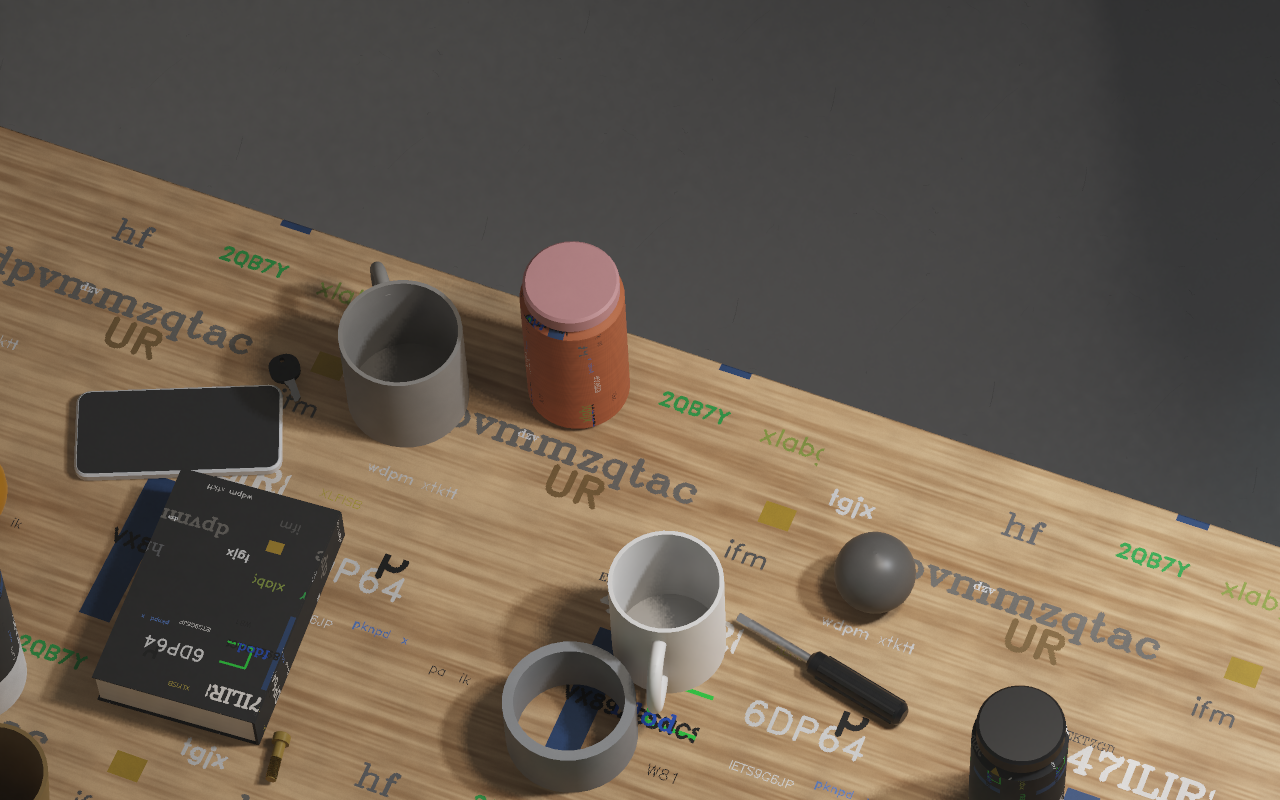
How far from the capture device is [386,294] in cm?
366.2

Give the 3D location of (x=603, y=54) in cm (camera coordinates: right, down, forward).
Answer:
(-3.4, -32.1, 483.2)

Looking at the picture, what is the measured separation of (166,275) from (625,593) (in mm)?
441

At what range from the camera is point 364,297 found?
365.1cm

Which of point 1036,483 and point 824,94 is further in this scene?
point 824,94

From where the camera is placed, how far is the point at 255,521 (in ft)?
11.863

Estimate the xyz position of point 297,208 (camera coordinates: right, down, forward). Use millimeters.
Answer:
(-313, -175, 4754)

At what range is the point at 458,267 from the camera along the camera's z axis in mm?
4715

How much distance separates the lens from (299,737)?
3.565 m

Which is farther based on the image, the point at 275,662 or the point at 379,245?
the point at 379,245

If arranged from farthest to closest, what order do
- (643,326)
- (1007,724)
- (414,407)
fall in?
1. (643,326)
2. (414,407)
3. (1007,724)

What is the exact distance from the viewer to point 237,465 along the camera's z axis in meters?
3.669

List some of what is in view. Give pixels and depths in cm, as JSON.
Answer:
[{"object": "bolt", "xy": [277, 754], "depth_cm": 354.8}, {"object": "book", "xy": [219, 606], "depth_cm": 358.2}]

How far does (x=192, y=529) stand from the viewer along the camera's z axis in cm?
361.4

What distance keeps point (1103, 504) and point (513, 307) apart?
450 mm

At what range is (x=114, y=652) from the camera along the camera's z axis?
140.38 inches

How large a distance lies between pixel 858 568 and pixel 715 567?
0.336ft

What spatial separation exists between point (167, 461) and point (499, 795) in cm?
35.5
